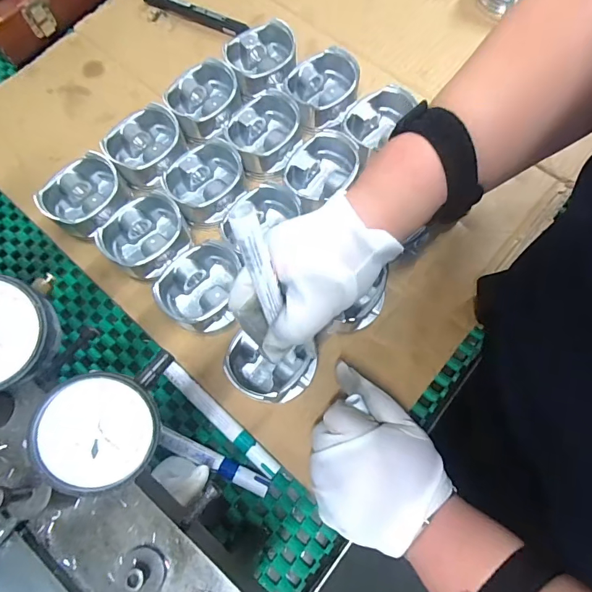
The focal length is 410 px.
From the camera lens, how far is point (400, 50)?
471 mm

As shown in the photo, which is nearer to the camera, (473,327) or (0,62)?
(473,327)

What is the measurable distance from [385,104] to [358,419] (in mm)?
316

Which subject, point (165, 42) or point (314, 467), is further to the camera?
point (165, 42)

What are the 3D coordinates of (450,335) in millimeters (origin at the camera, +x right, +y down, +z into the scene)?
(141, 36, 370)

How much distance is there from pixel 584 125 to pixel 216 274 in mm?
297

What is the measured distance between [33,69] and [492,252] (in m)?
0.569

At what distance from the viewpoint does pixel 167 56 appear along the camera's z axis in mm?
487

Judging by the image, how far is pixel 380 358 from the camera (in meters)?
0.365

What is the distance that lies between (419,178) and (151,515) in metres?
0.235

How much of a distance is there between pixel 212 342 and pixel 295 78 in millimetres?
281

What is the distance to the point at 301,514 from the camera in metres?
0.339

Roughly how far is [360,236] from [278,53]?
33.3 centimetres

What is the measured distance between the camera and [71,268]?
41.7 centimetres

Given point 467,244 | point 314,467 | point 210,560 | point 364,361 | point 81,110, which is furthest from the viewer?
point 81,110

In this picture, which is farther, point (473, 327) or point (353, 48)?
point (353, 48)

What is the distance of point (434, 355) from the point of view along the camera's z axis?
1.197ft

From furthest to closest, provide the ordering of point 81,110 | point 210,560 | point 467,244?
1. point 81,110
2. point 467,244
3. point 210,560

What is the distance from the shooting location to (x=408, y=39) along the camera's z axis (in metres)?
0.479

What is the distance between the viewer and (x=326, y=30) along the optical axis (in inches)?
19.17

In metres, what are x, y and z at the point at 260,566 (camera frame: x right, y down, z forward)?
(-0.029, 0.218, 0.327)

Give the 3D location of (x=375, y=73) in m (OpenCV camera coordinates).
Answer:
(0.091, -0.254, 0.464)

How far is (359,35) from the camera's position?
0.478 m
